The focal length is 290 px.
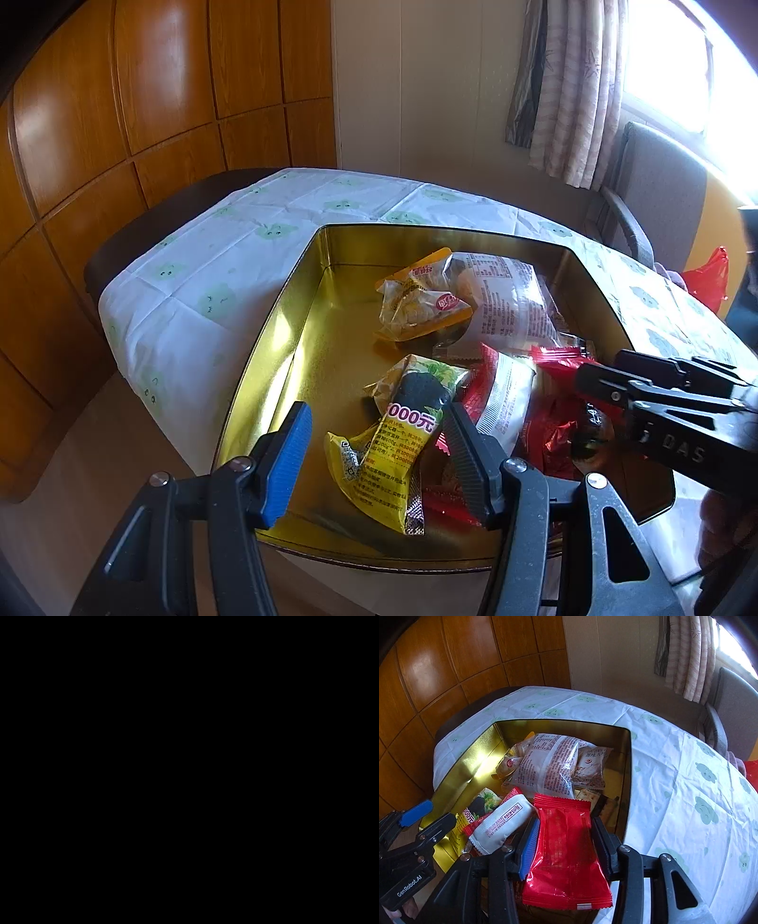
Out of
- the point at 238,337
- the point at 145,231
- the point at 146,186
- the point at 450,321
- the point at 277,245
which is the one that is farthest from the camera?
the point at 146,186

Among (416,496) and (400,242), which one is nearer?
(416,496)

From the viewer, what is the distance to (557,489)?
0.209 feet

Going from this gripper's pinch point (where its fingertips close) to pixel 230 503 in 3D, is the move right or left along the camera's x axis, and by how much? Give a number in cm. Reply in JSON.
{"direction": "left", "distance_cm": 3.6}

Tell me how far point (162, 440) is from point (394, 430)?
20.2 centimetres

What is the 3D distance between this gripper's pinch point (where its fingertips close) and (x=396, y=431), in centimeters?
2.9

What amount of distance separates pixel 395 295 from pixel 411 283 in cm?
1.7

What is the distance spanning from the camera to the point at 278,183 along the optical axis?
0.549 metres

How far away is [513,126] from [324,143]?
1021 mm

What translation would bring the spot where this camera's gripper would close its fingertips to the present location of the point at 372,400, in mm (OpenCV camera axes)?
(-3, 16, 78)

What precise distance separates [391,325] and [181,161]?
3.649 feet

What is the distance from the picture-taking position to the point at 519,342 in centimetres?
19.4

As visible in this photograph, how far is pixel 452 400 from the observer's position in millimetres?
165

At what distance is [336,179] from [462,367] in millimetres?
493

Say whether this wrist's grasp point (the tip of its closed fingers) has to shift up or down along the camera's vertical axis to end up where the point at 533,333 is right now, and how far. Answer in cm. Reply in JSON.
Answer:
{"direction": "up", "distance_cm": 3.2}

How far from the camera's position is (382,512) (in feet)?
0.428

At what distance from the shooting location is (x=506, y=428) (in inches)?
5.75

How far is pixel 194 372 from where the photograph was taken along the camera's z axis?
0.736 ft

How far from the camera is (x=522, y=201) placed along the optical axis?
117.5cm

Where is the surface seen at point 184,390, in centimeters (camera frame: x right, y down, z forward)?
(-17.0, 5.3, 21.2)

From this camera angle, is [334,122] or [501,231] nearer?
[501,231]

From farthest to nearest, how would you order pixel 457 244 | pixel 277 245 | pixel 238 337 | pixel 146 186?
pixel 146 186 → pixel 277 245 → pixel 457 244 → pixel 238 337

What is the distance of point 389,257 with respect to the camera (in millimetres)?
305

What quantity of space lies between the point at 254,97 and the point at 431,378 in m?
1.373

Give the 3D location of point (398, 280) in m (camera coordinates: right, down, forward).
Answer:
(0.019, -0.045, 0.260)

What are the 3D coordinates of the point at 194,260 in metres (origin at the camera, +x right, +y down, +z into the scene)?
(-0.261, -0.099, 0.348)

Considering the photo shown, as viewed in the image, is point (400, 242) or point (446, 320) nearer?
point (446, 320)
